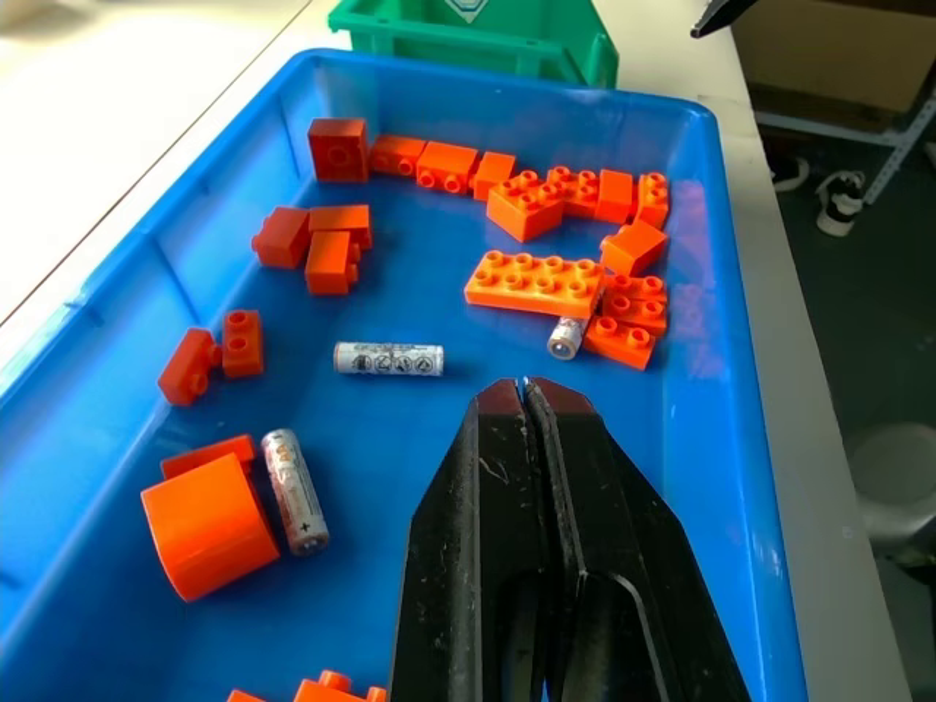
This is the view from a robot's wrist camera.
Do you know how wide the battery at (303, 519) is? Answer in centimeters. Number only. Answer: 1.2
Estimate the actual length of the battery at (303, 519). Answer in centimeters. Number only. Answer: 4.5
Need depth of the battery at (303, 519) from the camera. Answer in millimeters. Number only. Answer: 188
